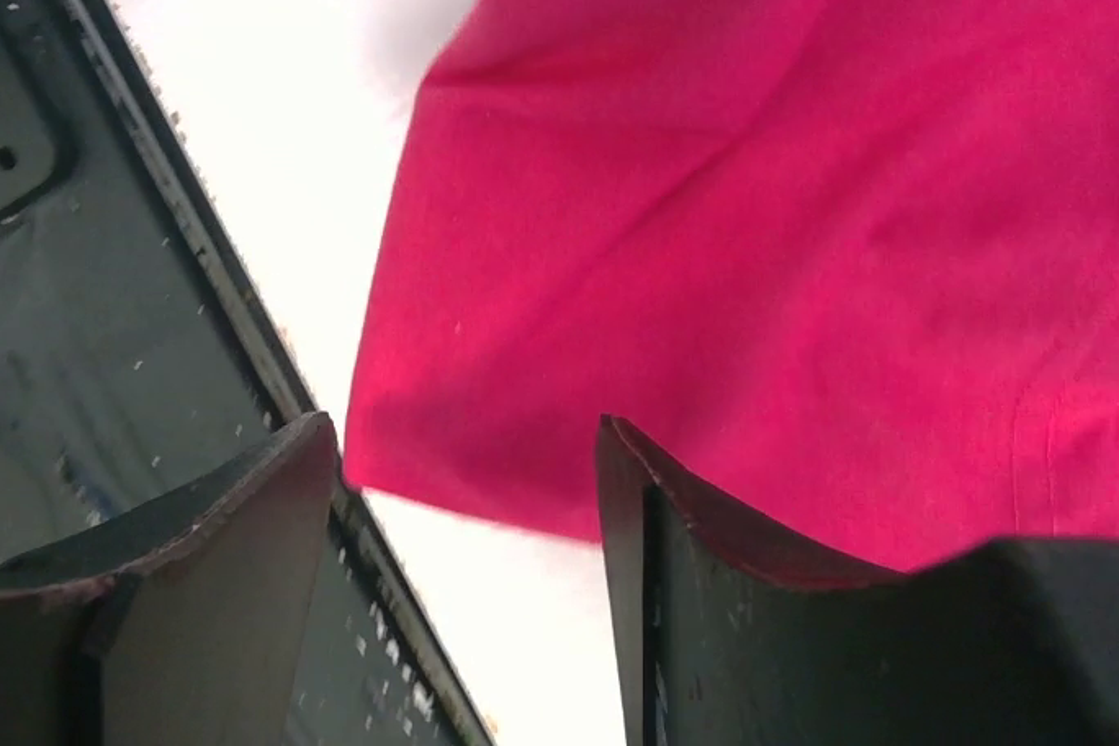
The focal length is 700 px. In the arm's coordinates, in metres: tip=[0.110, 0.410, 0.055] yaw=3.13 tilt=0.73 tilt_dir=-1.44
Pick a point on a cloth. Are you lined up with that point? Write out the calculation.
Cloth: at (787, 223)
Going straight down, the gripper lands at: (479, 396)
Gap right in the picture ≈ 0.074 m
Gap up in the picture ≈ 0.044 m
Picture right, in the arm's axes = (cos(yaw), sin(yaw)) = (cos(3.13), sin(3.13)) = (-1.000, 0.012)
Picture up, in the arm's axes = (-sin(yaw), cos(yaw)) = (-0.012, -1.000)
Move = gap right · picture right + gap up · picture up = 0.074 · (-1.000, 0.012) + 0.044 · (-0.012, -1.000) = (-0.075, -0.043) m
Goal = tip + move = (0.110, 0.410) + (-0.075, -0.043) = (0.035, 0.367) m
Length of the move = √((-0.075)² + (-0.043)²) = 0.086 m
Lined up (within 0.02 m)? 0.086 ≥ 0.02, so no
